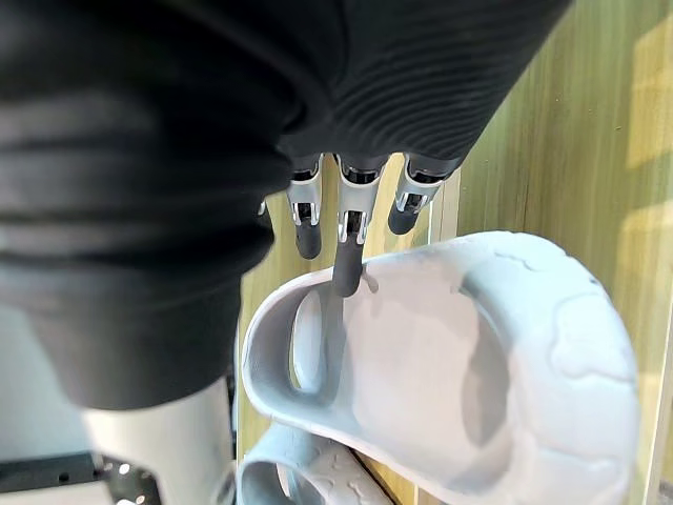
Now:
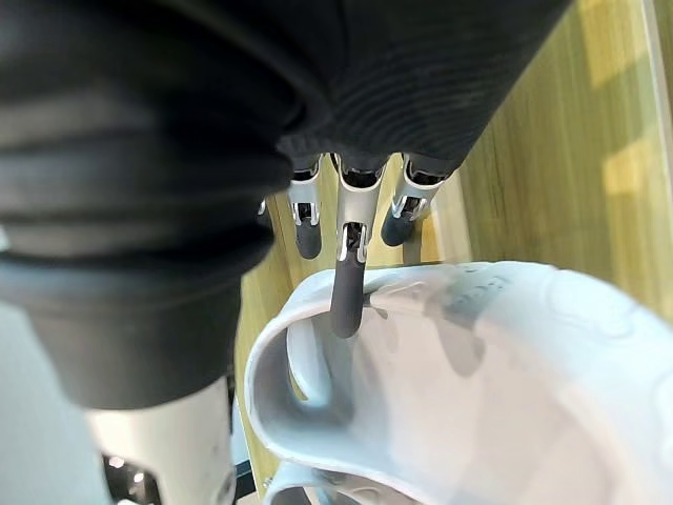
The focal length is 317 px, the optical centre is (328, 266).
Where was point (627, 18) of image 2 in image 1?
[672, 107]
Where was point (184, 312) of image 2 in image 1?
on the gripper
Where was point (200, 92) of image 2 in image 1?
on the gripper
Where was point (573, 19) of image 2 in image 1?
[623, 97]
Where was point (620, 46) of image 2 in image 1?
[661, 133]
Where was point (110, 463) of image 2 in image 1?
on the gripper
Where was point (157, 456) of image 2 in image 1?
on the gripper
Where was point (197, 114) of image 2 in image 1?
on the gripper
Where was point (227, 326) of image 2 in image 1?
on the gripper
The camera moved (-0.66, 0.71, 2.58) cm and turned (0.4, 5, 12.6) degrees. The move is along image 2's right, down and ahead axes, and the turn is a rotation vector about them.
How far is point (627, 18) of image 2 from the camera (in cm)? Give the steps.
In image 1: (672, 107)
Lens distortion: too large to triangulate
Estimated depth ~ 17.2 cm
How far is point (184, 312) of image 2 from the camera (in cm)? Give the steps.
In image 1: it moves with the camera, so can't triangulate
Estimated depth ~ 5.1 cm
